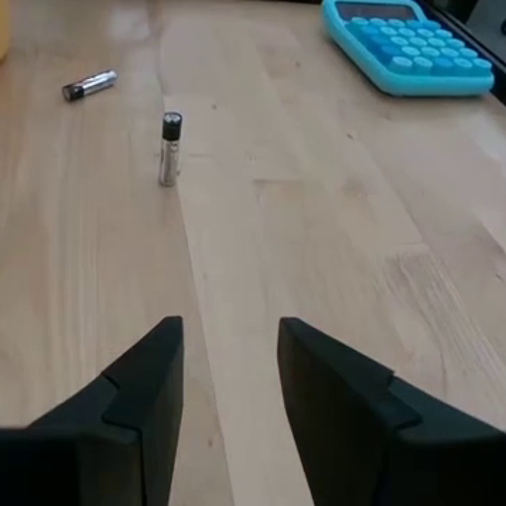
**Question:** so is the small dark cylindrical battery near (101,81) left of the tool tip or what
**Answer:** Yes.

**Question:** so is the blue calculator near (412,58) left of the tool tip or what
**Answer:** No.

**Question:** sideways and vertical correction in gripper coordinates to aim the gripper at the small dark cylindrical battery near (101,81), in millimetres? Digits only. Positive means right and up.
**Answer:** [-75, 56]

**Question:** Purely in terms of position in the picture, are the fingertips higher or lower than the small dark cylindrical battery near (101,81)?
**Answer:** Lower.

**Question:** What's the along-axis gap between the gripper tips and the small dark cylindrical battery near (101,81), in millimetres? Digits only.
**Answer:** 259

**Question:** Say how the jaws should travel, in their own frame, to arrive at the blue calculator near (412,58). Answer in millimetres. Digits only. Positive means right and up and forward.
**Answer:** [171, 74, 310]

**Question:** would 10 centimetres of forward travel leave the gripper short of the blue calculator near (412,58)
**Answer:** Yes.

